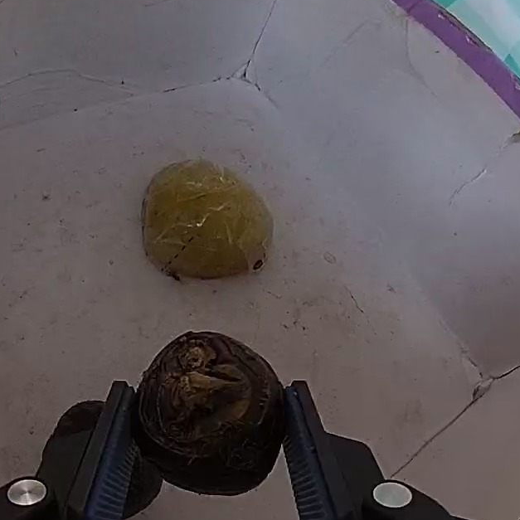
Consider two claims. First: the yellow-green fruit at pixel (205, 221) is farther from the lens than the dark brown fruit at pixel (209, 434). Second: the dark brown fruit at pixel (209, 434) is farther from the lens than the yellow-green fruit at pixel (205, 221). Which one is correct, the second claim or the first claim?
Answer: the first claim
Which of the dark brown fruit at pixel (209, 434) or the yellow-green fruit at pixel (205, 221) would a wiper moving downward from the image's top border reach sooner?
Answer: the yellow-green fruit
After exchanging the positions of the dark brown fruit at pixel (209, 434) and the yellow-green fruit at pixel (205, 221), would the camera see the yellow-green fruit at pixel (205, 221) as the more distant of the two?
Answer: no
